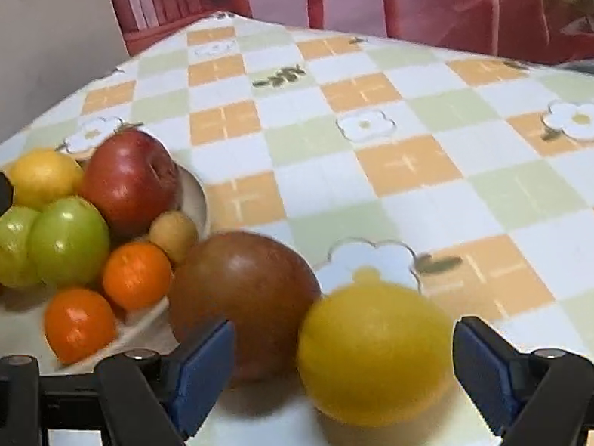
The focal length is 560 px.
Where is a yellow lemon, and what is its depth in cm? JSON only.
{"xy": [375, 354], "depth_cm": 18.6}
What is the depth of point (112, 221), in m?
0.286
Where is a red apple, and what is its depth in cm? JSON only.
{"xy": [128, 181], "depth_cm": 28.6}
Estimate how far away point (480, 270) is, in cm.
27.2
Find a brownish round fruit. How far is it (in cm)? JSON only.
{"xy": [243, 283], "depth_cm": 21.2}
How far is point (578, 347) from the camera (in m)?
0.225
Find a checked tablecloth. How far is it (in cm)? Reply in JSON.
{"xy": [570, 205], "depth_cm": 30.1}
